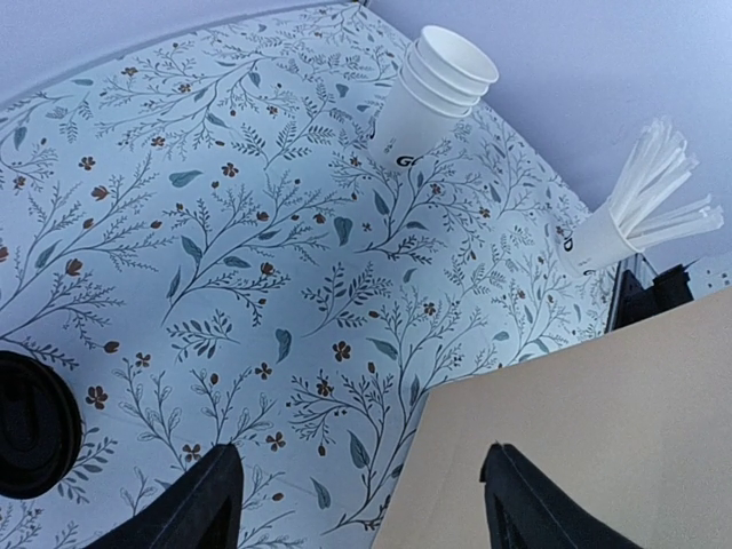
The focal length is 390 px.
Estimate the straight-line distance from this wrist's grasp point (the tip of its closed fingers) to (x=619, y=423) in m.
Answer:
0.130

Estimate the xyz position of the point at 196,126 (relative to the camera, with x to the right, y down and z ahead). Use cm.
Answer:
(-17.2, -14.8, 36.1)

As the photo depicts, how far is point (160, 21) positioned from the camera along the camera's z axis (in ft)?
1.281

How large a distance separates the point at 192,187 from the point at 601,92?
2.177ft

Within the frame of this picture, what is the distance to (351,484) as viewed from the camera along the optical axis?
0.885ft

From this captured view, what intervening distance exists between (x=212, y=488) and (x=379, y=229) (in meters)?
0.337

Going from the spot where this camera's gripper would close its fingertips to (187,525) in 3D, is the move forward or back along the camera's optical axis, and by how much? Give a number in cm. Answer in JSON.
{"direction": "back", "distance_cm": 3.3}

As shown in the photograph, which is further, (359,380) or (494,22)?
(494,22)

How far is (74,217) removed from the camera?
10.54 inches

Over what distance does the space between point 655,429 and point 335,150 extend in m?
0.392

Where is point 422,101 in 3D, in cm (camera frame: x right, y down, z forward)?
(5.7, -16.0, 34.5)

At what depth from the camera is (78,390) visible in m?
0.217

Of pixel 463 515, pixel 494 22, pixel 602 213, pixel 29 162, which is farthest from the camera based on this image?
pixel 494 22

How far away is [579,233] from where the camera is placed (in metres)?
0.481

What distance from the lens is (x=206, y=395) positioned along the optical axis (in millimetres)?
258

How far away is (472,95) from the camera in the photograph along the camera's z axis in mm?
334

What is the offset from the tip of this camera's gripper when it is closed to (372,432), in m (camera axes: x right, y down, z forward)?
(0.007, 0.081, 0.203)

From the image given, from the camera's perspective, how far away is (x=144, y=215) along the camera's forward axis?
0.976ft

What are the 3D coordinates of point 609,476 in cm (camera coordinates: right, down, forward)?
(10.7, 9.0, 13.0)

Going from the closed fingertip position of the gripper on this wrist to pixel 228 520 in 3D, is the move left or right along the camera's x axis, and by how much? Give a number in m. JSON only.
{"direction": "left", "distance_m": 0.034}

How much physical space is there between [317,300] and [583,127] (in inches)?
23.73

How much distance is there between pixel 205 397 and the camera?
257 millimetres

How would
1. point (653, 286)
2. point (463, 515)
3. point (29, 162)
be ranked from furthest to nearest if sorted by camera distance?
point (653, 286) > point (29, 162) > point (463, 515)

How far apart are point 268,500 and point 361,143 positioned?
382 millimetres

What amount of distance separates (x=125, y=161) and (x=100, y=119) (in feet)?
0.227

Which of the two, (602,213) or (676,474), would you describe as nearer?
(676,474)

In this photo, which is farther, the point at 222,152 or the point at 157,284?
the point at 222,152
